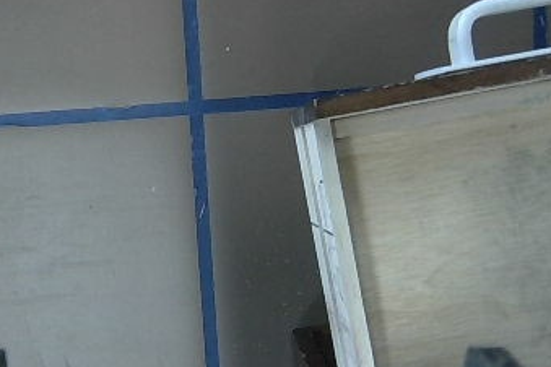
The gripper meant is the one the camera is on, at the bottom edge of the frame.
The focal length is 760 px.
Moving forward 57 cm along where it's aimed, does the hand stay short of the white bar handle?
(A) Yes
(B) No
(B)
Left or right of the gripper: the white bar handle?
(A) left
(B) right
(B)
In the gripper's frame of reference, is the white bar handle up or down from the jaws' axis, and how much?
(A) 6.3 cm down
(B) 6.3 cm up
(B)
